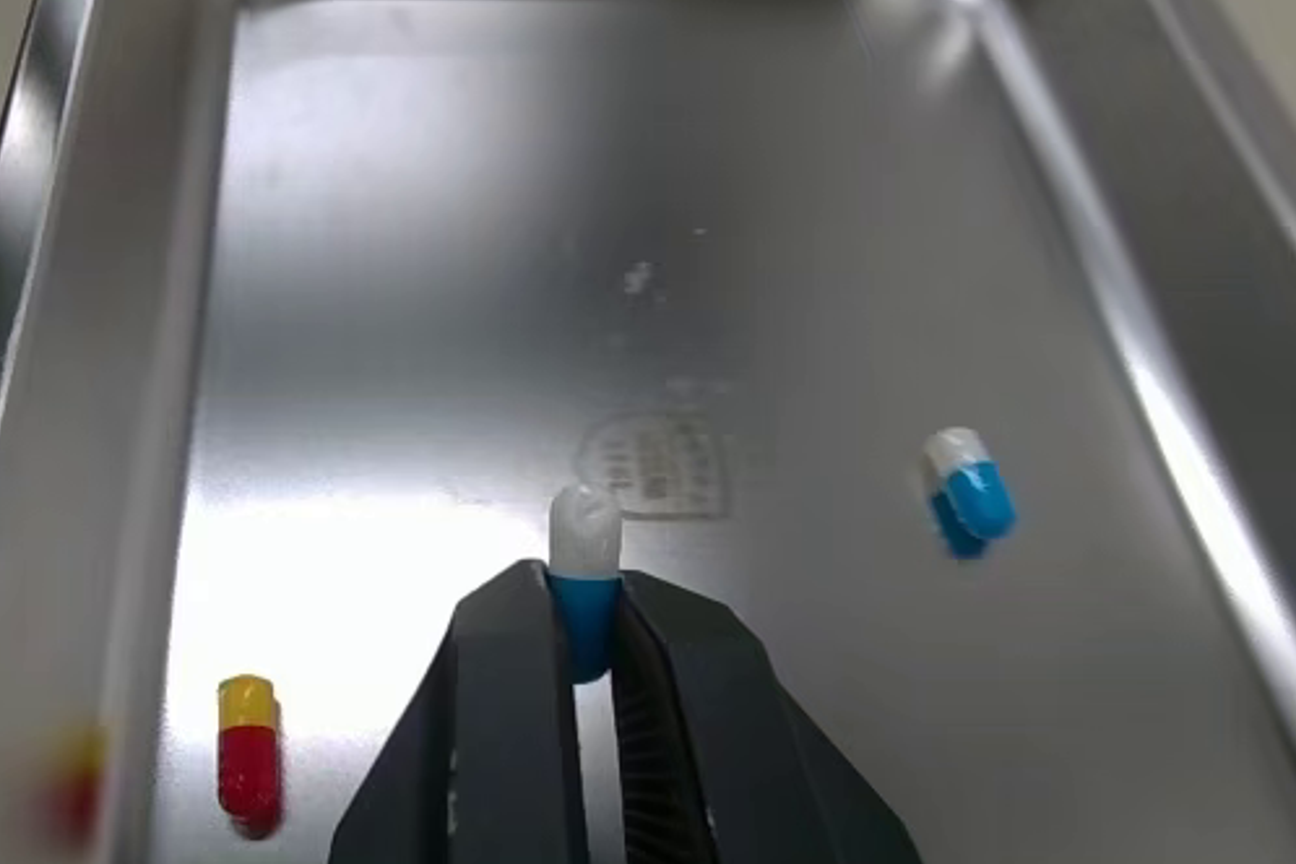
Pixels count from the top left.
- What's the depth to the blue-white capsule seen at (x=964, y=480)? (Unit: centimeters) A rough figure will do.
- 16 centimeters
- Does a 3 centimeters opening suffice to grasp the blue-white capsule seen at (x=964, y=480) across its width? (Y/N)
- Y
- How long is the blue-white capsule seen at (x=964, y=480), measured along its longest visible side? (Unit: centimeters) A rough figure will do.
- 2 centimeters
